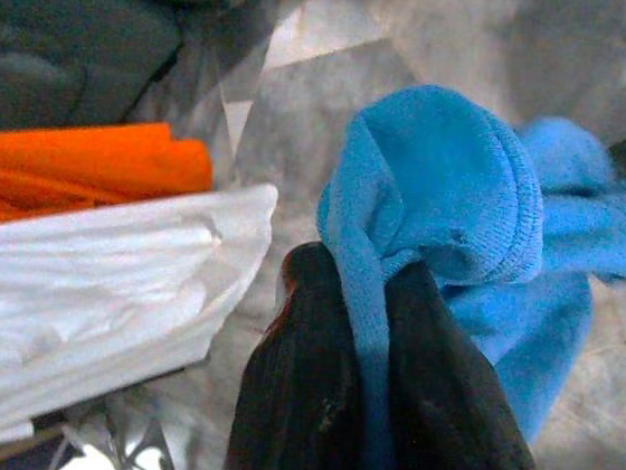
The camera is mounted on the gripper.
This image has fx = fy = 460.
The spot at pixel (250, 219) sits 839 mm from the camera.
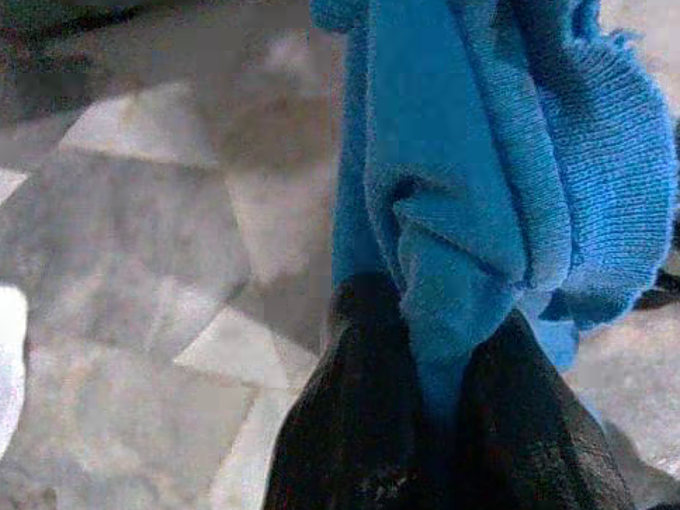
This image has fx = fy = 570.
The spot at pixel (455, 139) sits 66 mm from the camera.
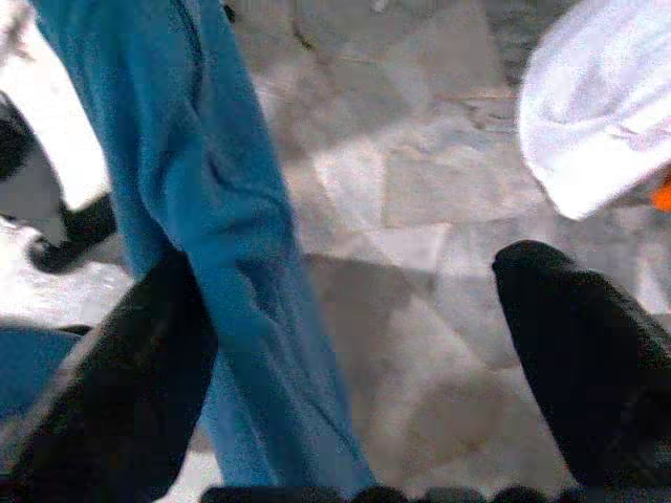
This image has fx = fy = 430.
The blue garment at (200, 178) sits 74 mm from the camera.
